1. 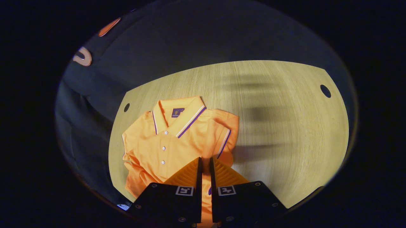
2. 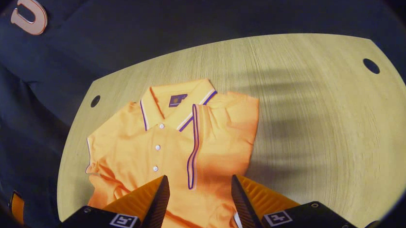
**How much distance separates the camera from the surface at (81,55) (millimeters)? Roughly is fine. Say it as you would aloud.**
three hundred eighty-four millimetres

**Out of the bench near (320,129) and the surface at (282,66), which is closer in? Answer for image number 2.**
the bench near (320,129)

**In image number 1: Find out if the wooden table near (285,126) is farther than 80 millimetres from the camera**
yes

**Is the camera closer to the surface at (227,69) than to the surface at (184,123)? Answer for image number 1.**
no

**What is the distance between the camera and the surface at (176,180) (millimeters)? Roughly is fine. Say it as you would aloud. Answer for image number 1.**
seventy-eight millimetres

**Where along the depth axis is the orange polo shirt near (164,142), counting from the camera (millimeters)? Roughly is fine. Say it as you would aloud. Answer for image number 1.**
two hundred thirty-nine millimetres

